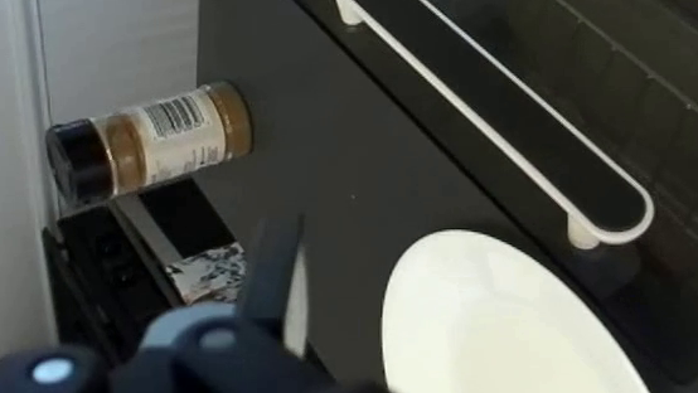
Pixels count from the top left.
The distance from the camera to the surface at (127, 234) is 194.7 cm.
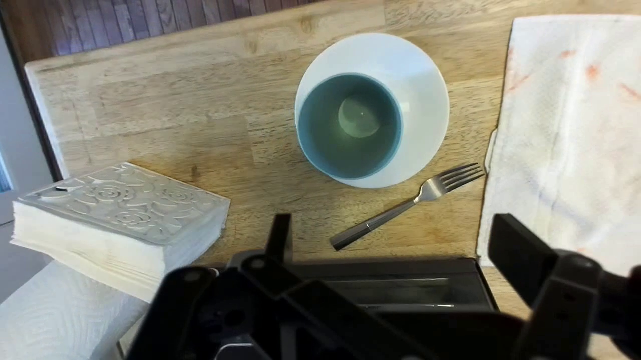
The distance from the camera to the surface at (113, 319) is 35.8 cm.
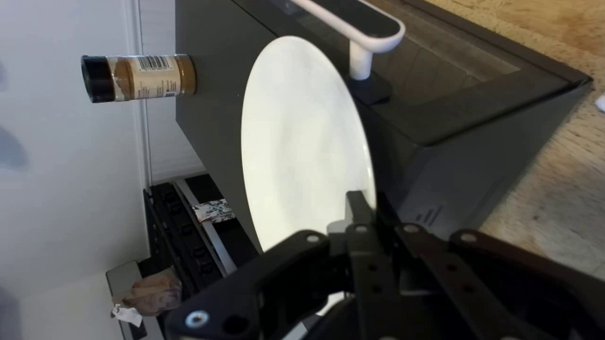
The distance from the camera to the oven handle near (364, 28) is 16.5 cm.
